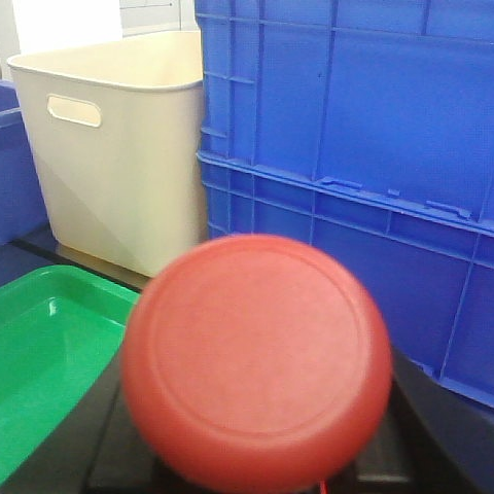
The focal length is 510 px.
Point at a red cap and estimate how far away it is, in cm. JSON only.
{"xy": [256, 350], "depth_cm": 7.3}
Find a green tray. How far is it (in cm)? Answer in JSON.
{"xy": [9, 362], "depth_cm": 47.6}
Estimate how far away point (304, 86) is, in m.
0.423
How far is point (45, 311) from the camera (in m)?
0.544
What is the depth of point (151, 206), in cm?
54.2
